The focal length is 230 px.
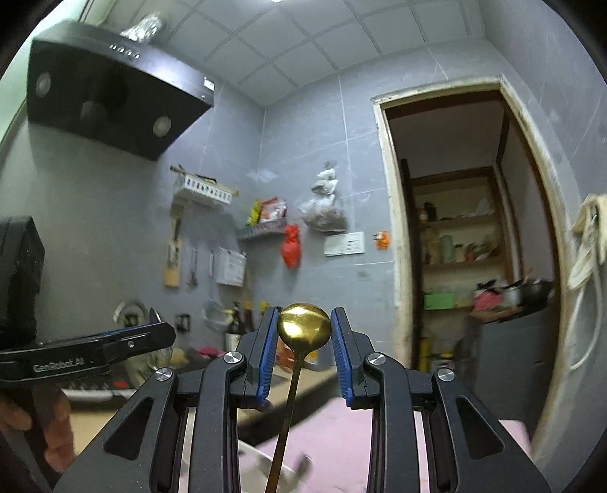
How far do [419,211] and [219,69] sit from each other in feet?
6.649

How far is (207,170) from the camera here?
3.458 feet

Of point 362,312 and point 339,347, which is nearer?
point 339,347

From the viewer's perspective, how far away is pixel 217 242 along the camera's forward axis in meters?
1.078

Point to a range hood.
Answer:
(110, 90)

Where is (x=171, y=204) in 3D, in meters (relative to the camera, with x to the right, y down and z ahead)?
(-0.563, -0.211, 0.885)

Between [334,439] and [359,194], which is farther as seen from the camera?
[359,194]

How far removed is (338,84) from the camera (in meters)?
1.094

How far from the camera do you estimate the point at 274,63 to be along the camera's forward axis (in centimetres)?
104.7

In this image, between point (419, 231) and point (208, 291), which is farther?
point (419, 231)

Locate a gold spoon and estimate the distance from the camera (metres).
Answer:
[303,328], 0.114 metres

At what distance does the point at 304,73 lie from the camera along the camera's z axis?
114.0cm

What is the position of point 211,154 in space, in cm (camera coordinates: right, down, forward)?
(-46.5, -51.2, 107.6)

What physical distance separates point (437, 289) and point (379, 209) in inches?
55.02

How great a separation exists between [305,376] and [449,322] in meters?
1.576

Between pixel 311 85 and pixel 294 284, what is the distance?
4.065 feet

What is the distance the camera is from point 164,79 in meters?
0.410

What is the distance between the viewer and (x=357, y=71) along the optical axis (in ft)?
3.378

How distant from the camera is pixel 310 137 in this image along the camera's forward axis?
1.149 m
